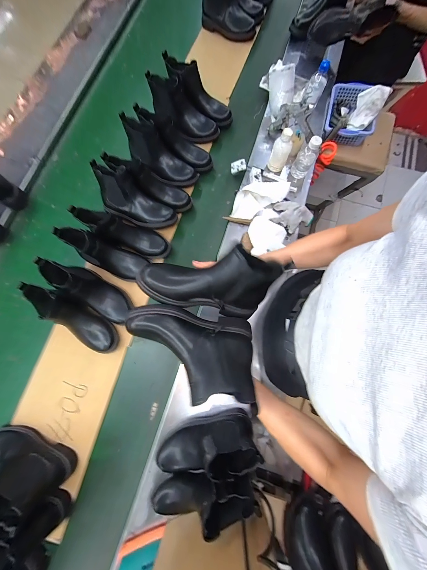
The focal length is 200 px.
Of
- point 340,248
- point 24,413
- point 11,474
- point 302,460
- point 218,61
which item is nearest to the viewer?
point 302,460

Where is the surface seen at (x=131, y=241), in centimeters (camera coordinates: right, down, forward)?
(-25.6, -13.4, 63.5)

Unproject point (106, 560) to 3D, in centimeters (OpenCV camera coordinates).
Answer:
(-32.6, 83.6, 61.9)

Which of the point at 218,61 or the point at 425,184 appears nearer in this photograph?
the point at 425,184

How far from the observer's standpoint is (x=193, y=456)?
1.619ft

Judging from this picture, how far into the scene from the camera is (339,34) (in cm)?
79.6

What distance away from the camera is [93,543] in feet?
2.04

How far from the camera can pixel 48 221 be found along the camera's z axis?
756 millimetres

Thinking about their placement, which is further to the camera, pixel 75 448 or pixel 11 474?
pixel 75 448

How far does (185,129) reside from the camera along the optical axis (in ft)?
2.54

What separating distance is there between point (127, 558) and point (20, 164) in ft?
4.13

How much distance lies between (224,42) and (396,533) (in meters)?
1.50

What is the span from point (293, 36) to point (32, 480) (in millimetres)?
1736

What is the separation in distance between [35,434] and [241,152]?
115.6 cm

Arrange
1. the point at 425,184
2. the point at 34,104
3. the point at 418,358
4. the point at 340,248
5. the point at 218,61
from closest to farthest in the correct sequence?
1. the point at 418,358
2. the point at 425,184
3. the point at 340,248
4. the point at 34,104
5. the point at 218,61

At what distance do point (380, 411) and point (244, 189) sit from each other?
2.104ft

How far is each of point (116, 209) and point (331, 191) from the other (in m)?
1.15

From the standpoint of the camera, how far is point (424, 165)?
1.74 m

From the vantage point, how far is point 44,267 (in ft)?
1.77

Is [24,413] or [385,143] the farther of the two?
[385,143]

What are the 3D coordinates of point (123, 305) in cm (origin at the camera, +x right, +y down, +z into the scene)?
(-29.0, 6.5, 65.9)

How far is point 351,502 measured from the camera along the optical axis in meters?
0.27

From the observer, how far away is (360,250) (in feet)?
0.86
